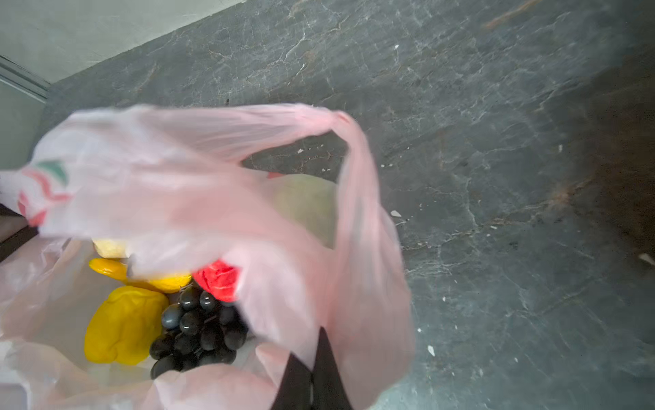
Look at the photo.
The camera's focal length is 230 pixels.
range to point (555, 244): 0.172 m
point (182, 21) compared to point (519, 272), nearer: point (519, 272)
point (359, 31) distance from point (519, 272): 0.285 m
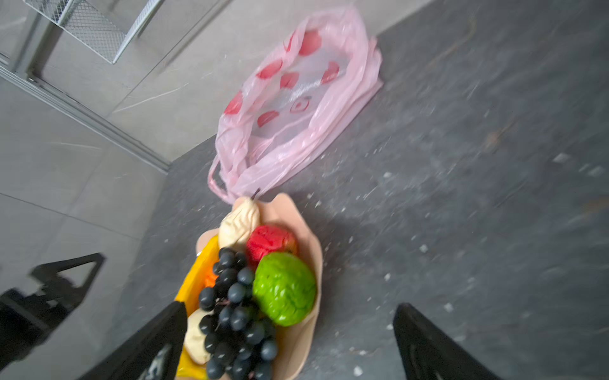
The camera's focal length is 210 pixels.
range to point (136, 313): 0.495 m
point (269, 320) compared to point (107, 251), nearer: point (269, 320)
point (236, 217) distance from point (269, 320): 0.143 m
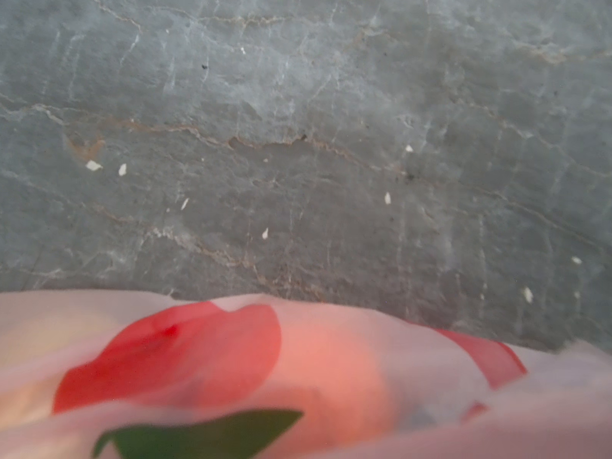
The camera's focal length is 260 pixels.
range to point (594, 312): 0.117 m
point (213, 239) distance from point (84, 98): 0.091 m
